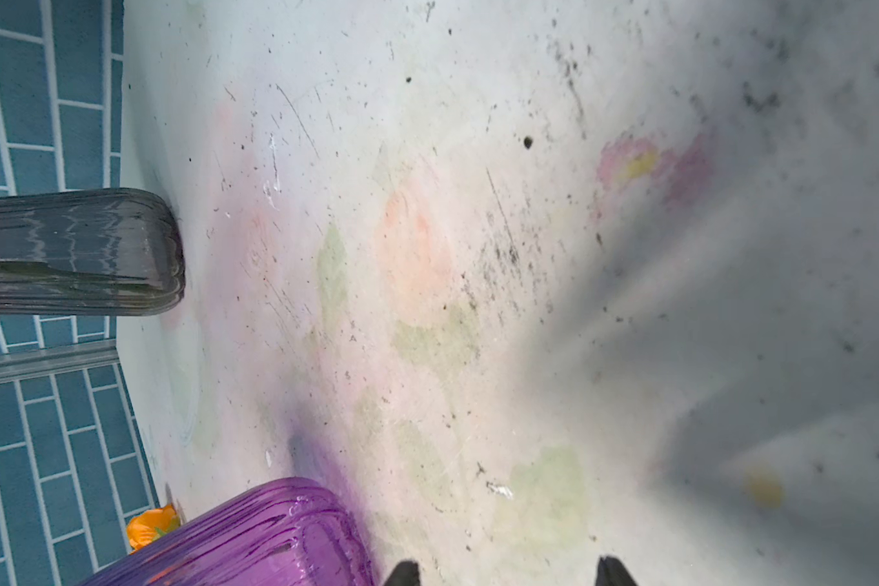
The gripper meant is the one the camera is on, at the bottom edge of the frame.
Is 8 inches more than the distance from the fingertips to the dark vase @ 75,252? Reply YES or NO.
NO.
